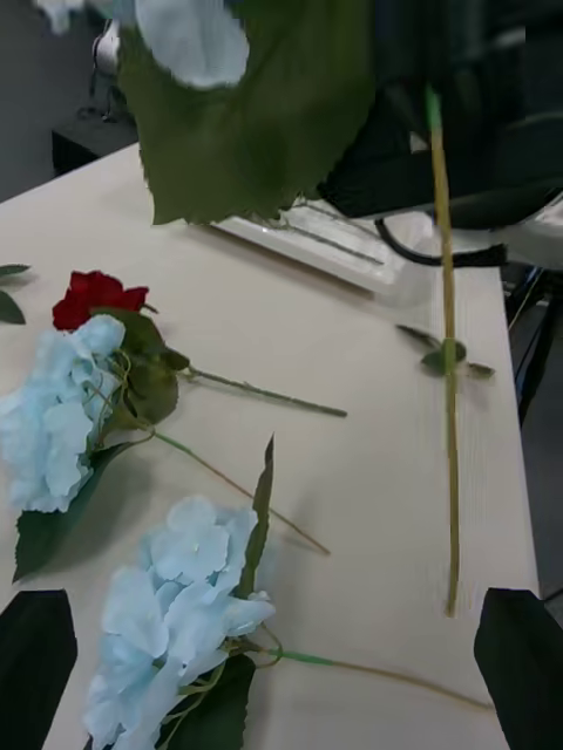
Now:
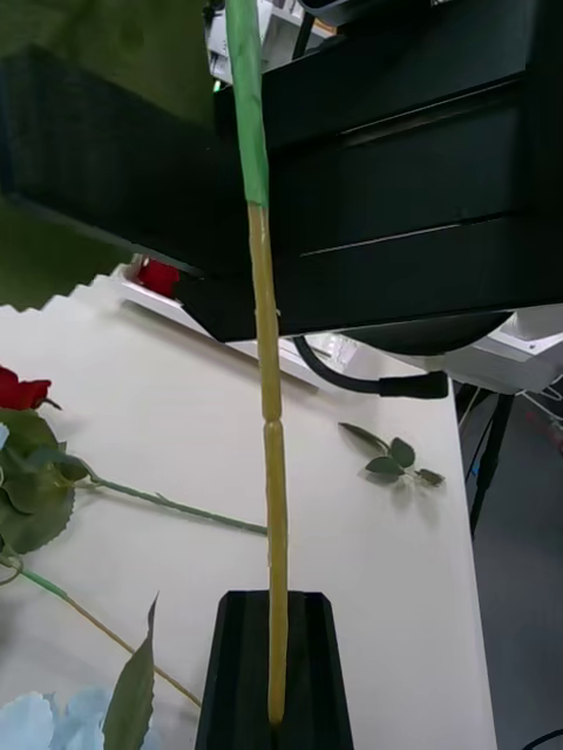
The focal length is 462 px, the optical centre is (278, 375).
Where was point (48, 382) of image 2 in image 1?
[146, 289]
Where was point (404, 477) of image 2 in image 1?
[456, 370]
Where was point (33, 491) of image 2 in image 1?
[146, 379]
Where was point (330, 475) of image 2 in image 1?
[389, 368]
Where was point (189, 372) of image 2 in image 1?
[255, 282]
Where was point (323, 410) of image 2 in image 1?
[379, 313]
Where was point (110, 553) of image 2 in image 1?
[213, 427]
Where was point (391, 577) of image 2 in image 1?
[447, 450]
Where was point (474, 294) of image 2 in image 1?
[543, 151]
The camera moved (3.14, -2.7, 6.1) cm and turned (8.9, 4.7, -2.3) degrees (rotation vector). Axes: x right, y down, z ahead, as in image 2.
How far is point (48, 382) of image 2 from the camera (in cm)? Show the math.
Same point in image 1: (146, 289)
Lens distortion: small
With the camera's turn undone = (146, 289) rotated by (-8.9, -4.7, 2.3) degrees = (109, 354)
Shift in x = 109 − 48 = 61 px
Pixels from centre = 109 − 278 = -169 px
Depth = (focal length × move right − pixels from centre × move ahead) ÷ shift = (462 × 3.14 − (-169) × 6.1) ÷ 61 = (1450.68 − (-1030.9)) ÷ 61 = 2481.58 ÷ 61 = 40.7 cm
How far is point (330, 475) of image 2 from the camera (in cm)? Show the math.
Same point in image 1: (389, 368)
Lens distortion: small
With the camera's turn undone = (389, 368) rotated by (-8.9, -4.7, 2.3) degrees = (349, 443)
Shift in y = 443 − 475 = -32 px
Pixels from centre = 443 − 375 = 68 px
Depth = (focal length × move down − pixels from centre × move ahead) ÷ shift = (462 × (-2.7) − 68 × 6.1) ÷ (-32) = (-1247.4 − 414.8) ÷ (-32) = -1662.2 ÷ (-32) = 51.9 cm
